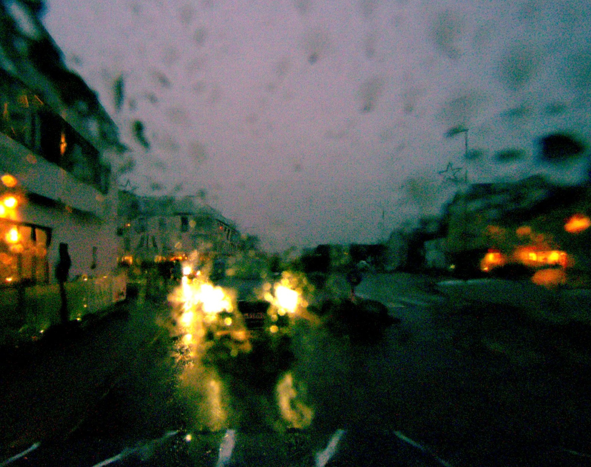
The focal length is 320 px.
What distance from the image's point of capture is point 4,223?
6822 millimetres

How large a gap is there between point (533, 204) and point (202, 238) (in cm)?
4041

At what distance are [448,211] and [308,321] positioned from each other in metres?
60.7

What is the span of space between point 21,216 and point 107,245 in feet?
22.4

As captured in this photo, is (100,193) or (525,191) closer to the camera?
(100,193)

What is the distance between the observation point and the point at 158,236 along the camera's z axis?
50521mm

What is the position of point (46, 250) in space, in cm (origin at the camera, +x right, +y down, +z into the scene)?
(-763, 46, 871)

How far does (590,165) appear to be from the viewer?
37789mm

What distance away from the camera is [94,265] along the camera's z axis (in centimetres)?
1223

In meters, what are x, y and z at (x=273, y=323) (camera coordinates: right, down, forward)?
(-0.45, 1.75, 6.19)

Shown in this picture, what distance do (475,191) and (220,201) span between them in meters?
49.1

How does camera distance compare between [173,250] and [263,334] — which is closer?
[263,334]

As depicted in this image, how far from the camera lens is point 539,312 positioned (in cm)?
978

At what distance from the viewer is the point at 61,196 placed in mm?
9659

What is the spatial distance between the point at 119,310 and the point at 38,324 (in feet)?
12.3

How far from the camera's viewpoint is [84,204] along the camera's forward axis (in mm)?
11495

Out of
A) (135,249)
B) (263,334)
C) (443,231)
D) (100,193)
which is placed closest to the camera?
(263,334)

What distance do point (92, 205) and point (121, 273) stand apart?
4.57 meters

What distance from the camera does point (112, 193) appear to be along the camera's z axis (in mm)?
14872

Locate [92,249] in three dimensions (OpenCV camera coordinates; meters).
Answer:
(-8.44, 0.61, 12.20)

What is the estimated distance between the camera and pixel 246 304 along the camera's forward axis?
5892 mm

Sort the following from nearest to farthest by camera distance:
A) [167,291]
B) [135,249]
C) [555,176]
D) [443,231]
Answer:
[167,291] → [555,176] → [135,249] → [443,231]

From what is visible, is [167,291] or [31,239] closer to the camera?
[31,239]
